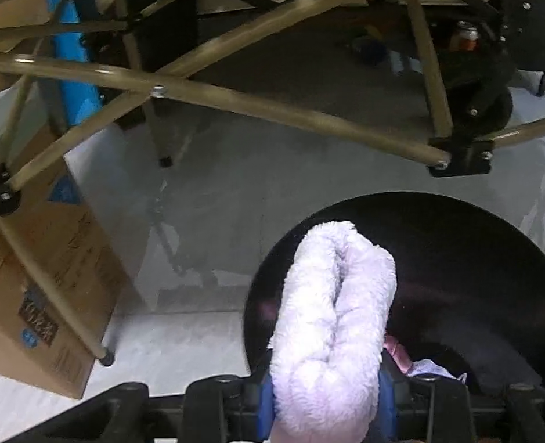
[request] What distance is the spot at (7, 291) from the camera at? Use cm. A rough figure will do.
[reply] 40
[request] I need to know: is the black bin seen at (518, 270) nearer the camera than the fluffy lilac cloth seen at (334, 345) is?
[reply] No
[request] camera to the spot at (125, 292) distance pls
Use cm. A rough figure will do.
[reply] 64
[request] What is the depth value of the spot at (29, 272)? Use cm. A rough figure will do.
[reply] 41
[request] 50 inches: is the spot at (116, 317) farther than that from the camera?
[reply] No
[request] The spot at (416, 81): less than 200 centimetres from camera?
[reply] Yes
